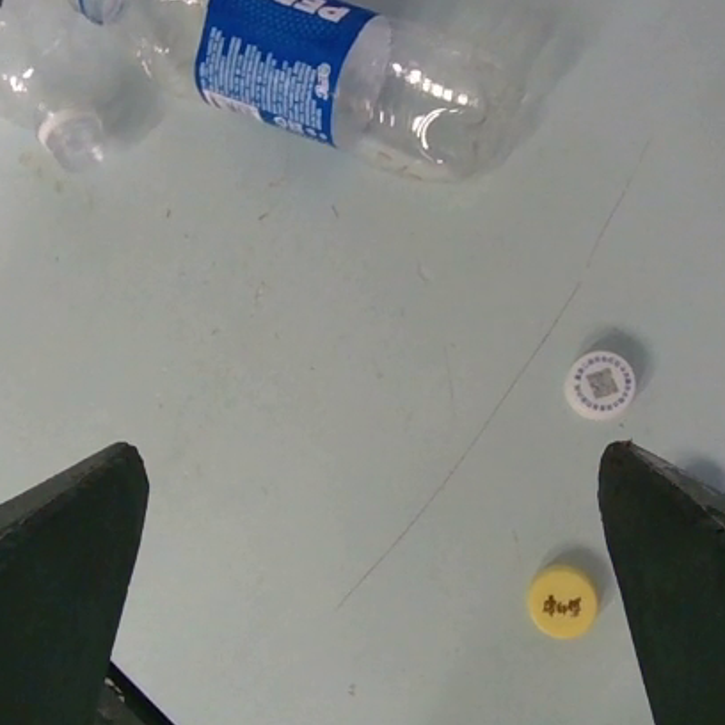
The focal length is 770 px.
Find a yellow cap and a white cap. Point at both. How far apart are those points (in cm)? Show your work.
Yellow cap: pixel (562, 592), depth ≈ 32.6 cm
White cap: pixel (603, 379), depth ≈ 33.2 cm
Difference in the image plane ≈ 9.3 cm
Depth difference = 33.2 - 32.6 = 0.6 cm
Distance = sqrt(difference in the image plane^2 + depth difference^2) = sqrt(9.3^2 + 0.6^2) = 9.3 cm
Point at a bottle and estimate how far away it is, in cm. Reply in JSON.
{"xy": [258, 47], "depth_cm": 34.0}
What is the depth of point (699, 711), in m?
0.102
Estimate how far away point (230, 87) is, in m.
0.355
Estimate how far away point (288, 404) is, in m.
0.372
